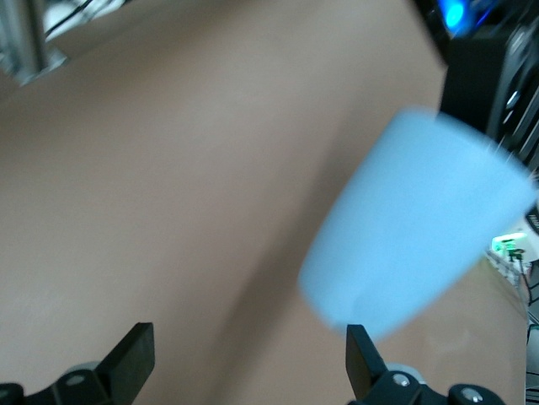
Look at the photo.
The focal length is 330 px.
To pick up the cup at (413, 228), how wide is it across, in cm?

About 8.8 centimetres.

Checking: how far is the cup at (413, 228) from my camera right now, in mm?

About 185 millimetres.

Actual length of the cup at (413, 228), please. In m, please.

About 0.161 metres.

